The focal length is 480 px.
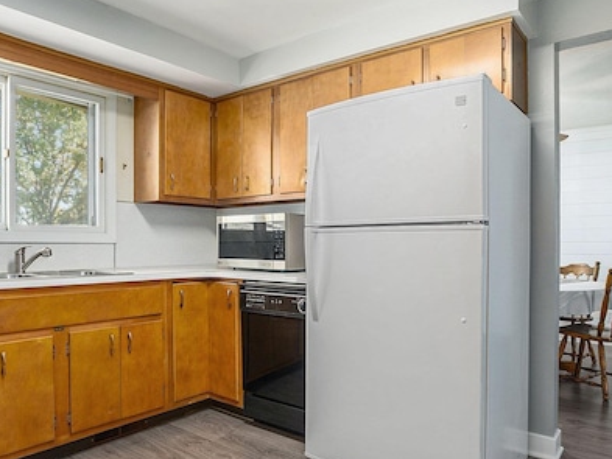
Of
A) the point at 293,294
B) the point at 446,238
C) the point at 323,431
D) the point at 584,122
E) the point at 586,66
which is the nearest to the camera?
the point at 446,238

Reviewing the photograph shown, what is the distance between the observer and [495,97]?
6.72 feet

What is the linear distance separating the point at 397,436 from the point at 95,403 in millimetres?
1665

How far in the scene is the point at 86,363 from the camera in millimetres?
2652

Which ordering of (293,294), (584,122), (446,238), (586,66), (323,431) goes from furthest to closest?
(584,122), (586,66), (293,294), (323,431), (446,238)

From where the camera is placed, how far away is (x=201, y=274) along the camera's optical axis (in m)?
3.23

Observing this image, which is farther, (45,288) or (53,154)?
(53,154)

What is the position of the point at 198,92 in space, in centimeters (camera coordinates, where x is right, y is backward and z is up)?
(-82, -376, 105)

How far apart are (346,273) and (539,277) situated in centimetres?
112

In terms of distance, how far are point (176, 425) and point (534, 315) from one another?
88.4 inches

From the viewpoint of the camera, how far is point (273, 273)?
3170 millimetres

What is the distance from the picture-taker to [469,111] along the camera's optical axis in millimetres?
1936

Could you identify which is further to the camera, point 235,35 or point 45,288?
point 235,35

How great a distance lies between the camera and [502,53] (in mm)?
2459

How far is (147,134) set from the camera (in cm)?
355

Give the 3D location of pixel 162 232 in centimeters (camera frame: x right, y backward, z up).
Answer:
(-111, -380, -3)

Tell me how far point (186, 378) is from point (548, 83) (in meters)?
2.79

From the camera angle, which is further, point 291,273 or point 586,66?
point 586,66

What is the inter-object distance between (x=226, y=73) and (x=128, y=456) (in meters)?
2.56

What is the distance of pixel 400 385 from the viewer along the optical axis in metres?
2.10

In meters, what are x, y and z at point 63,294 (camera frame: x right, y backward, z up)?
(-1.27, -2.56, -0.34)

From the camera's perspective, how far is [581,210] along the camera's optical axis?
5831 mm

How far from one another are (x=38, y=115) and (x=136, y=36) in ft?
2.81
